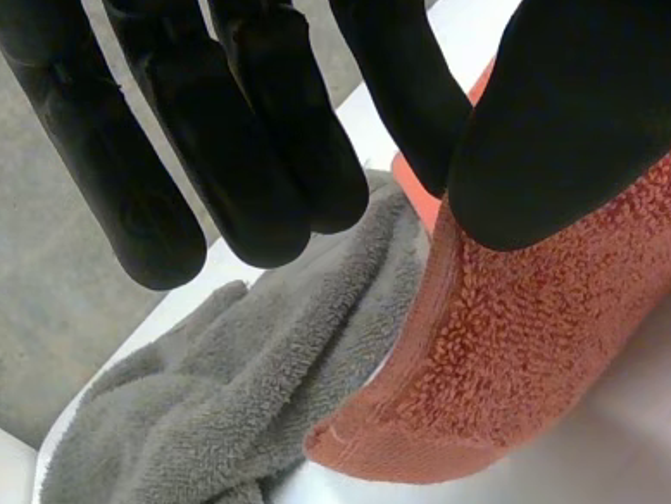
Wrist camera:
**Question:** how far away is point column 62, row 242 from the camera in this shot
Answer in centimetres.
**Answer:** 64.8 cm

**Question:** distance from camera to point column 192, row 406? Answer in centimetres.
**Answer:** 31.0 cm

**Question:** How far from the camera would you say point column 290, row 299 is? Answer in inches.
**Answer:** 14.1 in

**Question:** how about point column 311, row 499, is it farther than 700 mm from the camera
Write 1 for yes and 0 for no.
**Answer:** 0

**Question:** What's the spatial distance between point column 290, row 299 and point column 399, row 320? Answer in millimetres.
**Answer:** 64 mm

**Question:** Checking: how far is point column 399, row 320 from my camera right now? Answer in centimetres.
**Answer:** 32.5 cm

